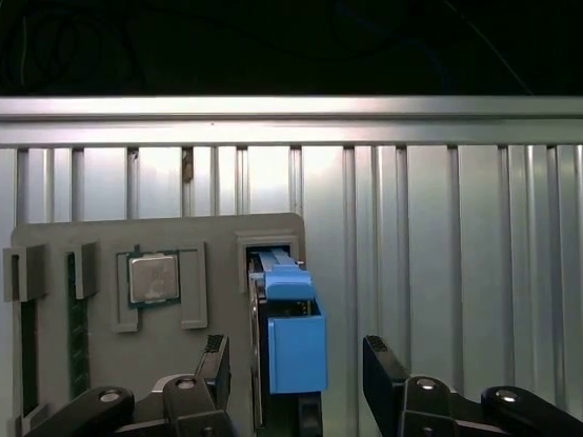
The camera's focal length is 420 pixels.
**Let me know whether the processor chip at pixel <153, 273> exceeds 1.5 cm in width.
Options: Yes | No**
Yes

